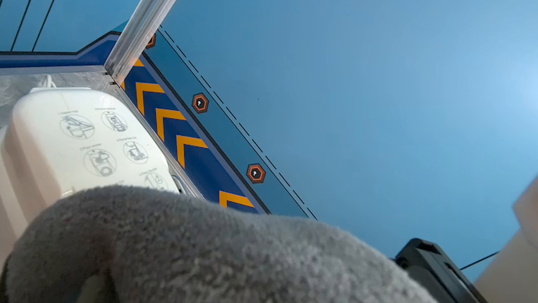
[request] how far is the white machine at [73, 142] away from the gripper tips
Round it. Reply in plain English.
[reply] Estimated at 17 cm.
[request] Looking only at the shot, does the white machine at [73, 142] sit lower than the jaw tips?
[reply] No.
